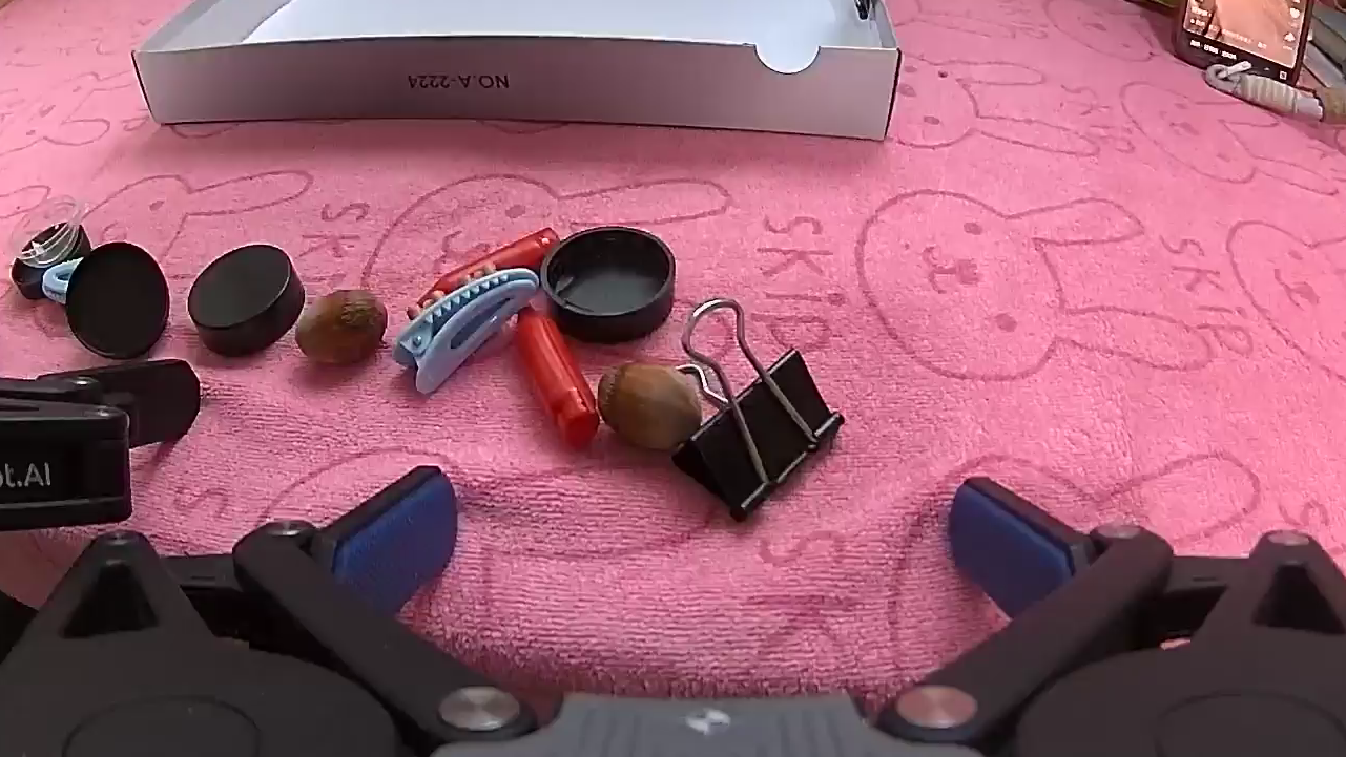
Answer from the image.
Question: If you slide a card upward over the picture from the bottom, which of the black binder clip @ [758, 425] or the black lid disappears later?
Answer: the black lid

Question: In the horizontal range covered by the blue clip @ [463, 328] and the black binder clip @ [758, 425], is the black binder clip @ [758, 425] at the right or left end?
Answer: right

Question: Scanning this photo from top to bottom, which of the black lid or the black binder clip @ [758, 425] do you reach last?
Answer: the black binder clip

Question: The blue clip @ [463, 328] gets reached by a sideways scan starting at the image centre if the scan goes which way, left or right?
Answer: left

